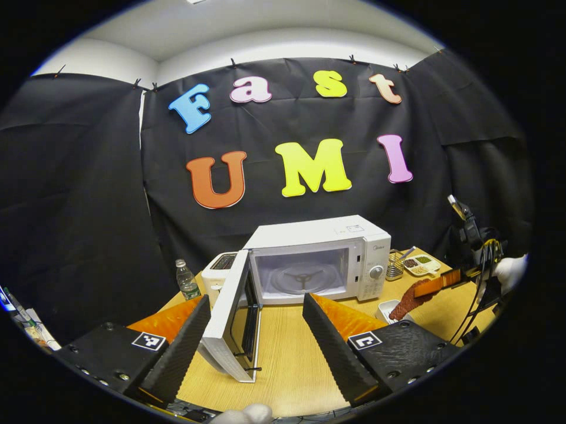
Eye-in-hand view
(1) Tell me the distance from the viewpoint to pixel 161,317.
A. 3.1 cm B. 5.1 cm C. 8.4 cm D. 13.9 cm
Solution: C. 8.4 cm
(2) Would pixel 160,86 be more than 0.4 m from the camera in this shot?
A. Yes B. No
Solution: A. Yes
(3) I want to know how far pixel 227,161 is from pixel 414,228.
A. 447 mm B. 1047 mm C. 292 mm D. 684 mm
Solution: B. 1047 mm
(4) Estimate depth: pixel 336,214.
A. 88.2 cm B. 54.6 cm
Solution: A. 88.2 cm
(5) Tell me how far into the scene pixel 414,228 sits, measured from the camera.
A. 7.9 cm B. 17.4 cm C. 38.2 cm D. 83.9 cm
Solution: D. 83.9 cm
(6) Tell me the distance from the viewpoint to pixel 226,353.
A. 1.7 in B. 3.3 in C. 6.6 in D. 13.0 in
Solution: C. 6.6 in
